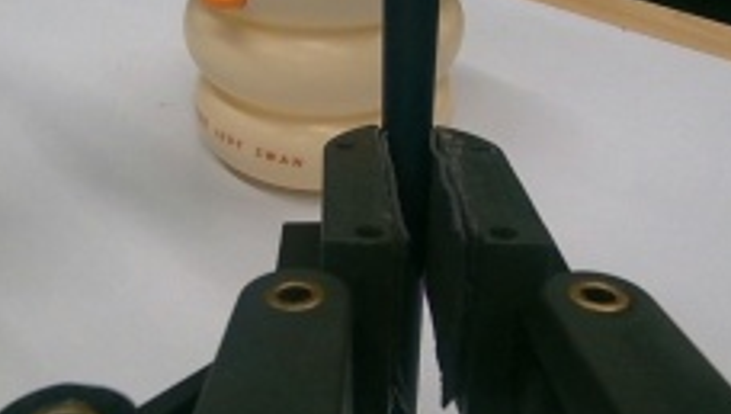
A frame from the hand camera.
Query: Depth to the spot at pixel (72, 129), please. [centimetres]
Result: 29 cm.
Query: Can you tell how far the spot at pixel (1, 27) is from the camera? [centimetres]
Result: 36 cm.
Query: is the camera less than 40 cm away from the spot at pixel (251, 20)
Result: Yes.
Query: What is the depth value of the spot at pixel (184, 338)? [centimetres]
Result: 21 cm.
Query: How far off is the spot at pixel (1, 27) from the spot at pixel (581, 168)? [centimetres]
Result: 30 cm.
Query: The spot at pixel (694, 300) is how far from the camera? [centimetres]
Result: 22 cm.
